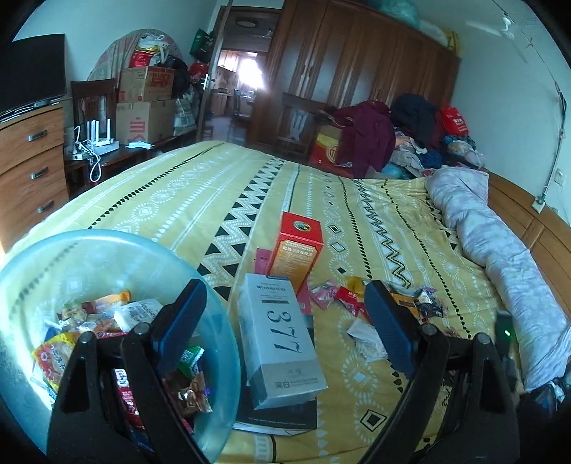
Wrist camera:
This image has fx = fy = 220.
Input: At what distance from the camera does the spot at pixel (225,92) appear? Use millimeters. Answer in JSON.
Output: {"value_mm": 3372}
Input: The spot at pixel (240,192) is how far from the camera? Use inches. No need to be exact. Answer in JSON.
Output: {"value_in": 29}
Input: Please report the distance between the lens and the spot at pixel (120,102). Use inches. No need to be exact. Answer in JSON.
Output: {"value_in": 42}
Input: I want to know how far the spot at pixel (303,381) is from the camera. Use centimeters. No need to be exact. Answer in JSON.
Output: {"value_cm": 16}
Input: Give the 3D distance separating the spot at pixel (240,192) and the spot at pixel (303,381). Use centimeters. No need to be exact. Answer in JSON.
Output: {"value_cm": 65}
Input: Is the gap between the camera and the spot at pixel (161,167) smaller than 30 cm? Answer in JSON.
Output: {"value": false}
